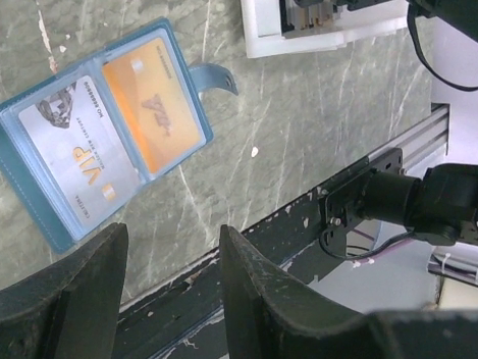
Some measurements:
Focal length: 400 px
Straight-line range from the fingertips to the orange-tan credit card: 6.5 inches.
